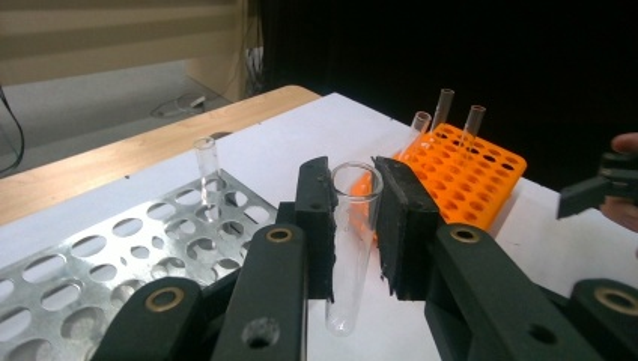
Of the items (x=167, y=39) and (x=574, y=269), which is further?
(x=167, y=39)

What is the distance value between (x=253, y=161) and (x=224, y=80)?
5.426 feet

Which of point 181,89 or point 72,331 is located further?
point 181,89

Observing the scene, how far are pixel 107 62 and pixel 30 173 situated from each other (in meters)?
1.213

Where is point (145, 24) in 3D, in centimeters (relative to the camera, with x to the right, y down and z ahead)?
(-73.4, -66.1, 137.3)

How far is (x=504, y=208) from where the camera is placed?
413 millimetres

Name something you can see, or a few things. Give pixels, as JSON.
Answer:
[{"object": "clear test tube", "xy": [351, 248]}]

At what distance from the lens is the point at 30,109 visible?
1658 mm

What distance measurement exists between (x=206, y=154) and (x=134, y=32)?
1.453m

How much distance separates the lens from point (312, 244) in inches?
3.17

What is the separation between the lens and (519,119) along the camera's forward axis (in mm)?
972

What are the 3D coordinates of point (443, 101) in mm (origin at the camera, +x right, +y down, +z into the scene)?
(152, -96, 396)

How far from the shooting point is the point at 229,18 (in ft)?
5.377

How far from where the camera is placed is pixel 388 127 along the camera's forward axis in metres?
0.542

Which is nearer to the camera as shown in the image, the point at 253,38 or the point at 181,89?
the point at 253,38

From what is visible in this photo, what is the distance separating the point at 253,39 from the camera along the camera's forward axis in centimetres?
177.5

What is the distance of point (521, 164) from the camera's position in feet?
1.342

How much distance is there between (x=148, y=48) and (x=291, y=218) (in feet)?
5.417
